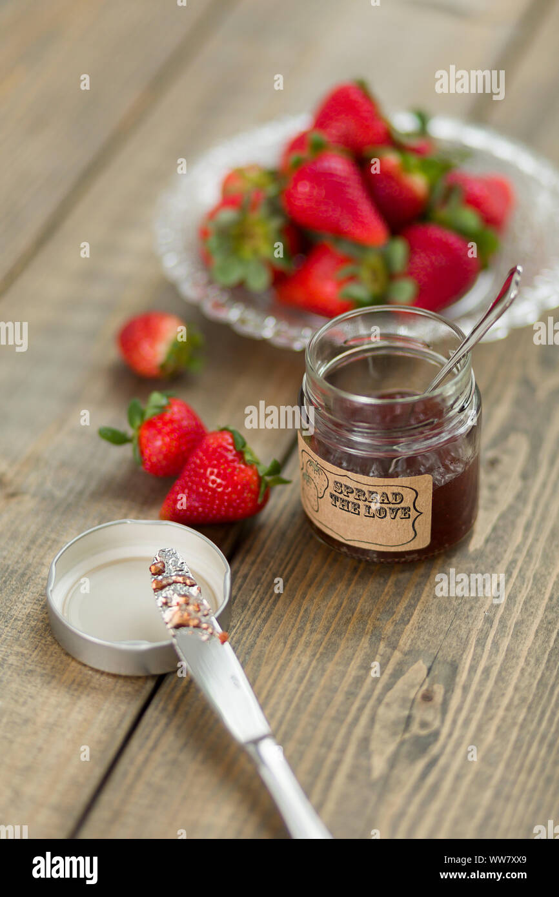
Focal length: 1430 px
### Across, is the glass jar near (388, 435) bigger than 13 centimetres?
no

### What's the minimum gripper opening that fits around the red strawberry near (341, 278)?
3.2 centimetres

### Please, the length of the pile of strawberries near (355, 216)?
14.4 centimetres

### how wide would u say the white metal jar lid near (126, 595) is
7.1 centimetres

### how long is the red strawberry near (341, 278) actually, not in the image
6.1 centimetres

